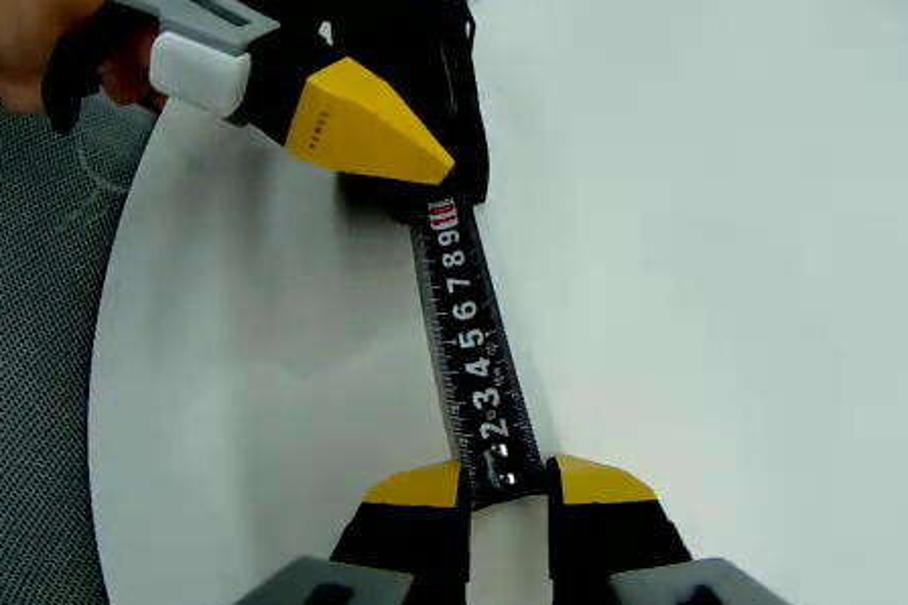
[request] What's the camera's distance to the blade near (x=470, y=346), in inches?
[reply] 4.9 in
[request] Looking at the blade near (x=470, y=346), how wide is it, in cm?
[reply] 2.1 cm
